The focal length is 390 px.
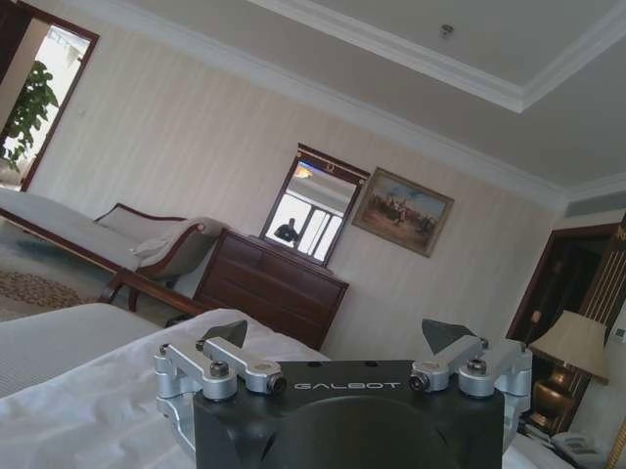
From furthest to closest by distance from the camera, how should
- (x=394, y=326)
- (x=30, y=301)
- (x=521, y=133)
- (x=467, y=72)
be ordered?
(x=394, y=326) > (x=521, y=133) > (x=467, y=72) > (x=30, y=301)

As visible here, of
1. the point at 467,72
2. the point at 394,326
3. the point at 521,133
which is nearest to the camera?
the point at 467,72

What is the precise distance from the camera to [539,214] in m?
3.610

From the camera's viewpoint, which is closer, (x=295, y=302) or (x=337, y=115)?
(x=295, y=302)

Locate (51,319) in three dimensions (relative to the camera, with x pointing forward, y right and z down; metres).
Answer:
(1.302, -0.895, 0.269)

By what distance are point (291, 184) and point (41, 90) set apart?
10.206 ft

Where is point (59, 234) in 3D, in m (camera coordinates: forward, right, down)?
(3.004, -2.002, -0.040)

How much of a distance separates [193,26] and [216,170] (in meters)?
1.331

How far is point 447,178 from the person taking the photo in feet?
11.987

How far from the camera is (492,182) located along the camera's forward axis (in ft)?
11.934

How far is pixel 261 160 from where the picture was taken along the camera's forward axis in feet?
12.208

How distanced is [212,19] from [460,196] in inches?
106.50

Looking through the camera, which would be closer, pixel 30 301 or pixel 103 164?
pixel 30 301

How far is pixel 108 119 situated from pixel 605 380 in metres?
4.487

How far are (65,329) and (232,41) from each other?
306.9cm

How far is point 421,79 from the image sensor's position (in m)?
2.805

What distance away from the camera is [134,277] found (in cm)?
175.7

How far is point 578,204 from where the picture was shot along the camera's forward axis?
3353 mm

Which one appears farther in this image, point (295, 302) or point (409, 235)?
point (409, 235)

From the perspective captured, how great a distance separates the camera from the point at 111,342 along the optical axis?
1327 mm

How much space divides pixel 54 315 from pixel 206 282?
1.875m

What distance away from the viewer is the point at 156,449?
0.643 meters

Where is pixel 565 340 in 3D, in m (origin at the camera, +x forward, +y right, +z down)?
(2.245, 1.472, 0.590)
